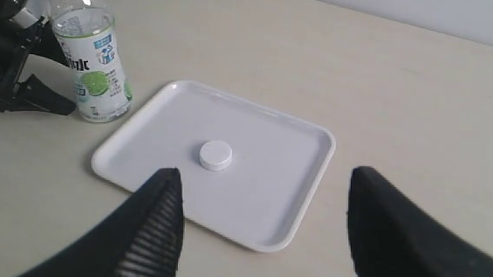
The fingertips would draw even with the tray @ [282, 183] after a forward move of 0.339 meters.
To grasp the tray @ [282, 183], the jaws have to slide right.
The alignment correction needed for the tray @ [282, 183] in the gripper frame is 0.026 meters right and 0.224 meters down.
